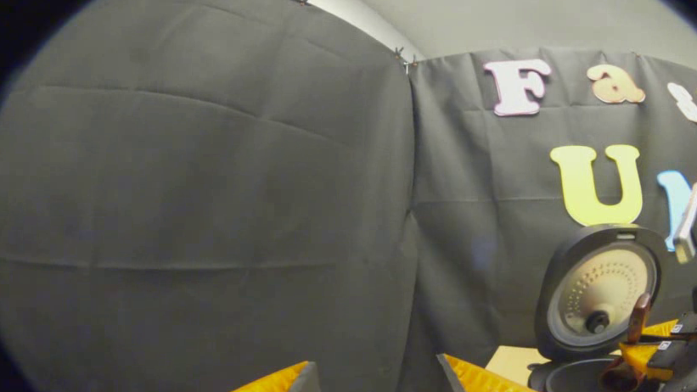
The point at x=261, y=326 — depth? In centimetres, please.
Roughly 54.6 cm from the viewpoint.
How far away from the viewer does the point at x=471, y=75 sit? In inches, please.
Looks like 41.6 in.
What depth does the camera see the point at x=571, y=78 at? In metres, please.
Its depth is about 0.756 m.
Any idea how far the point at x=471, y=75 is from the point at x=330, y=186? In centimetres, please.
That's roughly 90.7 cm.
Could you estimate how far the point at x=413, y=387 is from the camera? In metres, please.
Approximately 0.854 m.
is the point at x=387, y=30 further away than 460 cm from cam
no
